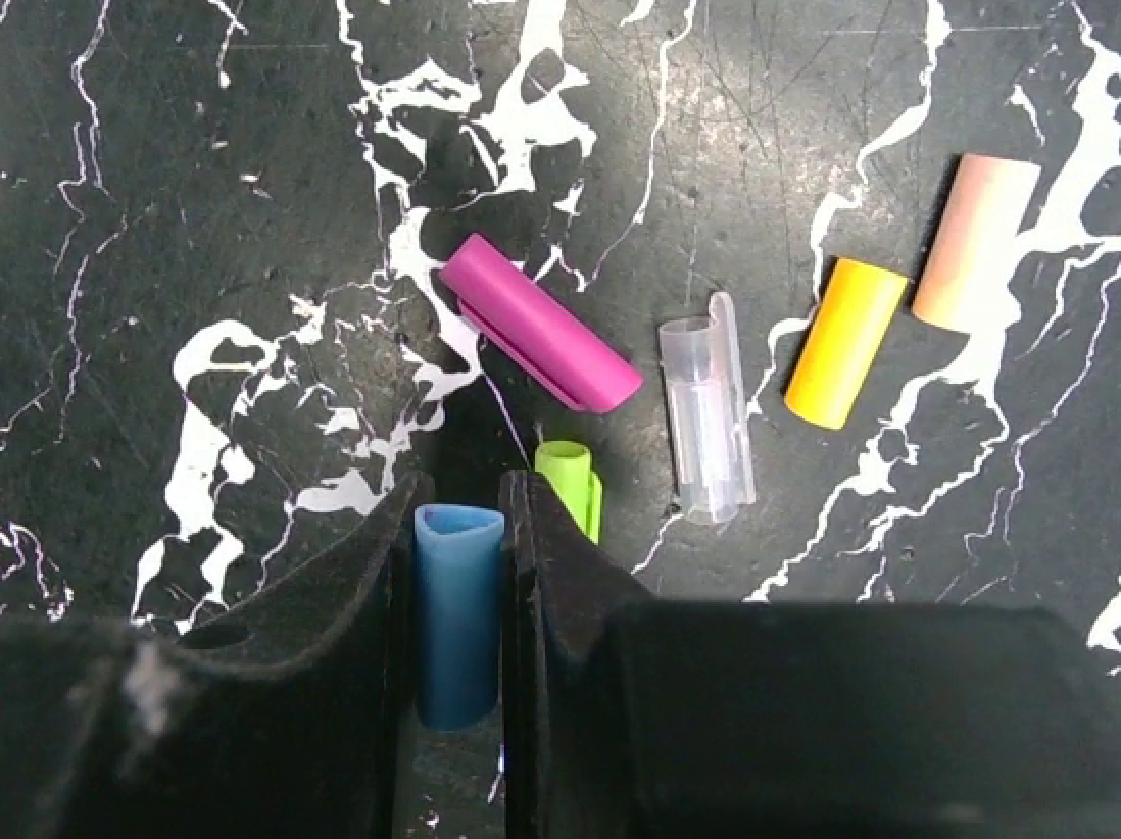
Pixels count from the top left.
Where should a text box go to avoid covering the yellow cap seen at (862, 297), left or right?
left
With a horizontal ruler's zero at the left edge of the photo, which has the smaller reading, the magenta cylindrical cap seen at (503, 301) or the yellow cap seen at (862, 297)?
the magenta cylindrical cap
